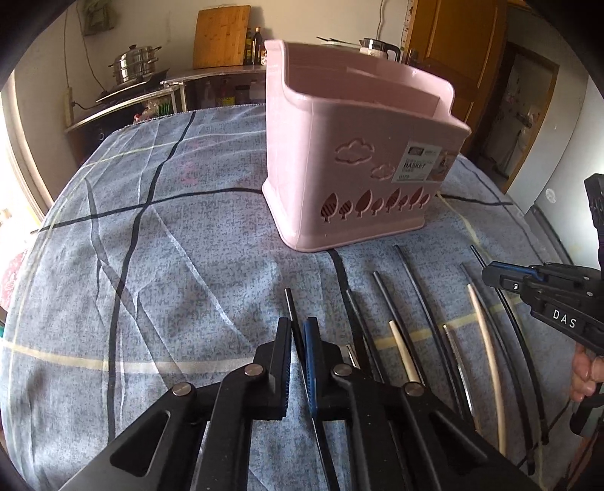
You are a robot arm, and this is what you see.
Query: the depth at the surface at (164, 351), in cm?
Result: approximately 11.5 cm
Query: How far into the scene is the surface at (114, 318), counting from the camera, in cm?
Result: approximately 12.0 cm
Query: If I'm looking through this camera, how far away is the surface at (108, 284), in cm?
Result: approximately 13.4 cm
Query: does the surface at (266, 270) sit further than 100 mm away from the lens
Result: yes
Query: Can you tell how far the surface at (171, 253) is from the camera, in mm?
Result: approximately 155 mm
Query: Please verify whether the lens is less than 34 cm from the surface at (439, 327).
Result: yes
